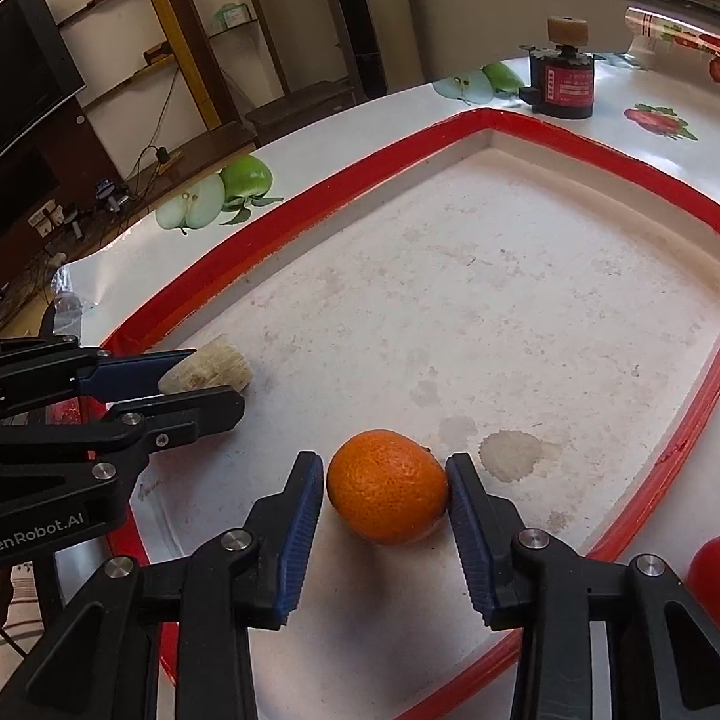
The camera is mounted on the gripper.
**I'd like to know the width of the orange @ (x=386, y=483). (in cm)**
3.5 cm

